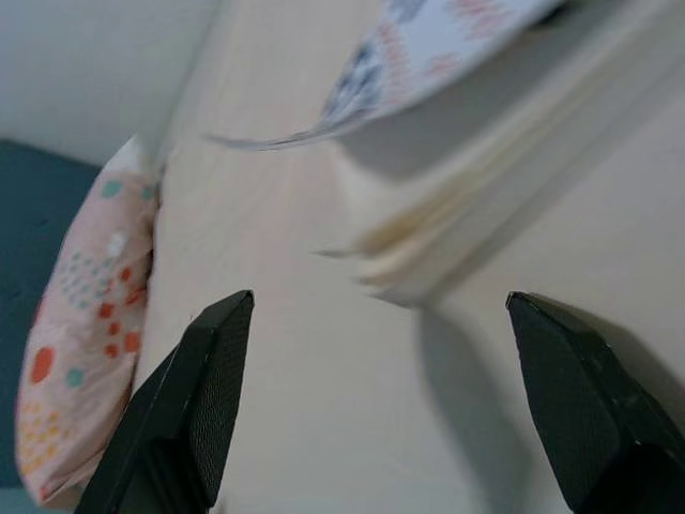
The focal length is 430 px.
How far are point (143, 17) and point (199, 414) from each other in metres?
1.03

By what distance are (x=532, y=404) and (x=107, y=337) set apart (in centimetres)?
75.9

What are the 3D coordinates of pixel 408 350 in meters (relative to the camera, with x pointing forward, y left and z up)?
(0.140, -0.021, -0.031)

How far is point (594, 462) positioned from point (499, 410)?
36 millimetres

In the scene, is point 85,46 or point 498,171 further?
point 85,46

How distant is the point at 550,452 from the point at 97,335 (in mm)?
763

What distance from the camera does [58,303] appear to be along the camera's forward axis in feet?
2.36

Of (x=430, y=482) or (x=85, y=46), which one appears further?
(x=85, y=46)

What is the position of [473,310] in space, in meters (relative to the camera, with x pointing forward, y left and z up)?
(0.123, -0.037, -0.016)

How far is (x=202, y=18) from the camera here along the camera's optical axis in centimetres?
88.6

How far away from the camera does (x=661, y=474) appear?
2.44 inches

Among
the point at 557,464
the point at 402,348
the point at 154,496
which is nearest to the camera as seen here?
the point at 154,496

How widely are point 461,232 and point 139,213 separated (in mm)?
791

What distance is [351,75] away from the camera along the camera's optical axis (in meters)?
0.21

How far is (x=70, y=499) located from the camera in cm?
63.2

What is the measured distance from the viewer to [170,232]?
2.207ft

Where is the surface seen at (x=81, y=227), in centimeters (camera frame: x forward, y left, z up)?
(78.1, 46.3, 4.5)

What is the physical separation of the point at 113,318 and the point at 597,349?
78.3 centimetres

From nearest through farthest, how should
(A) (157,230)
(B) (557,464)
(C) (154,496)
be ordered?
1. (C) (154,496)
2. (B) (557,464)
3. (A) (157,230)

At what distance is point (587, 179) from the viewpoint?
0.10 m

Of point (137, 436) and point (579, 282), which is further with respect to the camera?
point (579, 282)

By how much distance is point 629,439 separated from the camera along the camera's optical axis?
0.211 ft

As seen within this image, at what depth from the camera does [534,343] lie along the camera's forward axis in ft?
0.31
